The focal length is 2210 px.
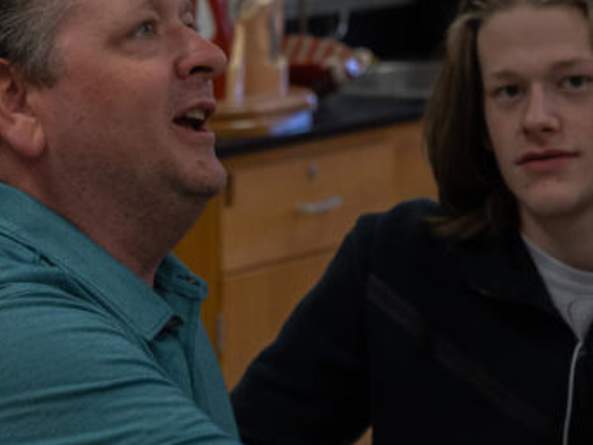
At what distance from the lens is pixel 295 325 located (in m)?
2.21

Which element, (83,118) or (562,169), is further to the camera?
(562,169)

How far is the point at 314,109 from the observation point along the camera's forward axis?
4.13 metres

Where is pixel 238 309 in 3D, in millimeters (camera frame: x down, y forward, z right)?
(149, 3812, -98)

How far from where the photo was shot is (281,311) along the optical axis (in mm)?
3922

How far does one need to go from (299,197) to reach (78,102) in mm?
2396

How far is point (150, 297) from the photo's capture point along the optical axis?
1.54m

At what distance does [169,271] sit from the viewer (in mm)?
1677

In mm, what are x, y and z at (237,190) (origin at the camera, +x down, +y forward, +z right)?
(-54, 3768, -101)

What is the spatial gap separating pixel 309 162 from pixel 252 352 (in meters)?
0.35

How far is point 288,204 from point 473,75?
1.71 m

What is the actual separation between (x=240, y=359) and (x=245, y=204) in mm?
268

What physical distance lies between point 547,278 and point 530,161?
0.11 meters

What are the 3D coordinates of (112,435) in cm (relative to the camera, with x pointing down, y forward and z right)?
(13, 135, -11)

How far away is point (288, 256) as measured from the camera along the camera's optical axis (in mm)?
3925

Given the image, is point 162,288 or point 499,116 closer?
point 162,288

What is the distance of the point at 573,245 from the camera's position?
212 cm

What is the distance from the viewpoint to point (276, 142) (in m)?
3.83

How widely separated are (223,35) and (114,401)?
101 inches

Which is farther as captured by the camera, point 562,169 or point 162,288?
point 562,169

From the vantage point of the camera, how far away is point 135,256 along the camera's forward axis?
157cm
